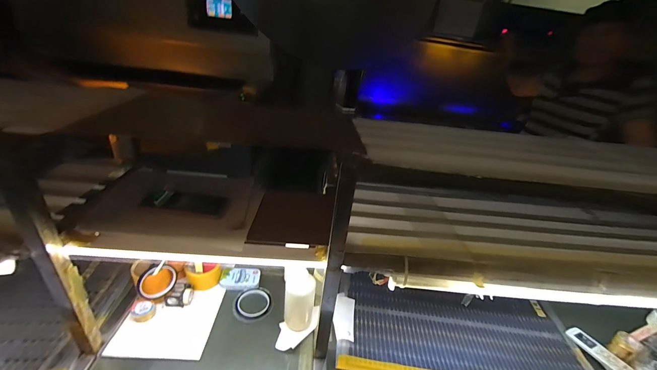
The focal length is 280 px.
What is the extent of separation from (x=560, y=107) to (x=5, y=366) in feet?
7.19

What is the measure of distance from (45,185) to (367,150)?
31.05 inches

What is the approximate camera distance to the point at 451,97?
2.58 m

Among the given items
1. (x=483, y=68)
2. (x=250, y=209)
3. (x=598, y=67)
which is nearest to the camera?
(x=250, y=209)

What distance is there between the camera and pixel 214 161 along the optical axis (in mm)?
1330

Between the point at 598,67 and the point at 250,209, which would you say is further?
the point at 598,67

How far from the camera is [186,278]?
0.82 m

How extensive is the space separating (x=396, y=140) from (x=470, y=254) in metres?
0.28

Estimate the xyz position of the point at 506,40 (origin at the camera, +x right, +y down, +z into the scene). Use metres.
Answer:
(1.292, -1.050, 2.063)

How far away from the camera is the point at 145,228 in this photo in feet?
1.84

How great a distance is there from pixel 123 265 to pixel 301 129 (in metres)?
0.92

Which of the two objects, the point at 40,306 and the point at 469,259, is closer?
the point at 469,259

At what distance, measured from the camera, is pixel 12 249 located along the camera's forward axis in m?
0.49

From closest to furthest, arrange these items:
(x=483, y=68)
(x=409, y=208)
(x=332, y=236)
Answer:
(x=332, y=236) < (x=409, y=208) < (x=483, y=68)

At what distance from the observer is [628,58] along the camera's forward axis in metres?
1.22

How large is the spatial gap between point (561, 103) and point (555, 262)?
1.27 metres

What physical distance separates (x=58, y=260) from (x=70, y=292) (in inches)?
3.12

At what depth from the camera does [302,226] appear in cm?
82.5

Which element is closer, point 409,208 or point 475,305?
point 409,208

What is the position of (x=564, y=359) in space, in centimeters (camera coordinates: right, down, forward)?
(62.2, 46.1, 74.9)

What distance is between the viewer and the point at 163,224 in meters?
0.57

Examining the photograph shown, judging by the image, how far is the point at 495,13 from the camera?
6.963 ft

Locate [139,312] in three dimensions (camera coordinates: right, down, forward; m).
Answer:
(-0.481, 0.323, 0.721)
